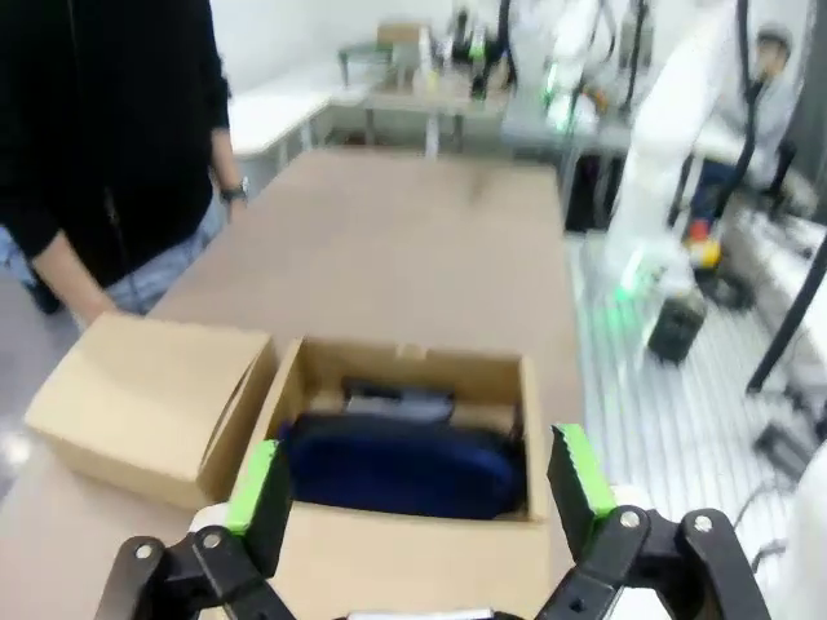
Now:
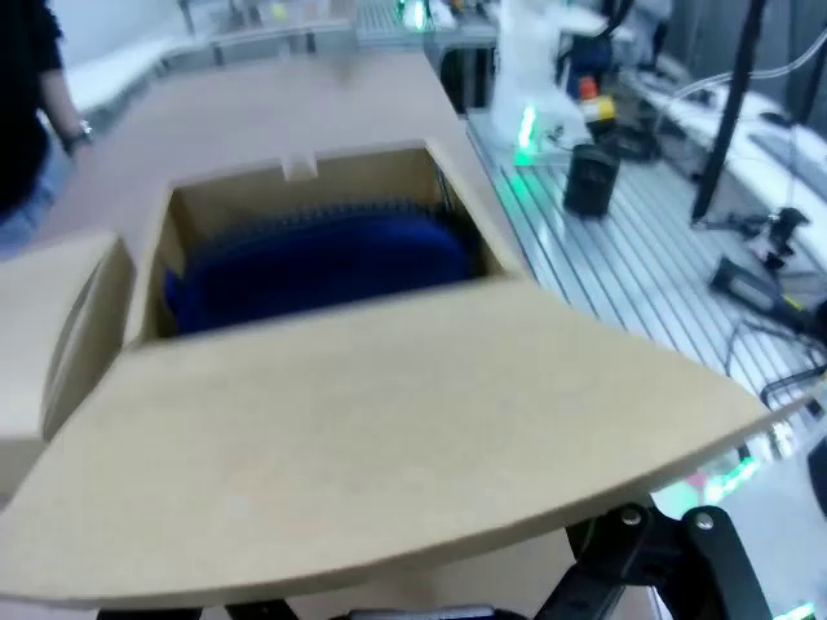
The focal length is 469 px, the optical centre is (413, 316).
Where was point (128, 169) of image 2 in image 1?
[278, 246]
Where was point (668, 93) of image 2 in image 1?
[775, 242]
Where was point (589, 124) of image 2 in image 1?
[692, 267]
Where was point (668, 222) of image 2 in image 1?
[736, 379]
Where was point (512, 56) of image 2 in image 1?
[630, 201]
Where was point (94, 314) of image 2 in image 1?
[247, 398]
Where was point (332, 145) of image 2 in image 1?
[454, 270]
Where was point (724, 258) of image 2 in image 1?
[771, 424]
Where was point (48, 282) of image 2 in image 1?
[212, 361]
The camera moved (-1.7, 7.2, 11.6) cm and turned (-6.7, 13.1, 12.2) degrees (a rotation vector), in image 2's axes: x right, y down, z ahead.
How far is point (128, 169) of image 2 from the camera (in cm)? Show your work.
Match in image 1: (278, 246)
Lens distortion: too large to triangulate
Depth ≈ 54.6 cm
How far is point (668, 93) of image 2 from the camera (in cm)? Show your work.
Match in image 1: (775, 242)
Lens distortion: too large to triangulate
Depth ≈ 88.7 cm
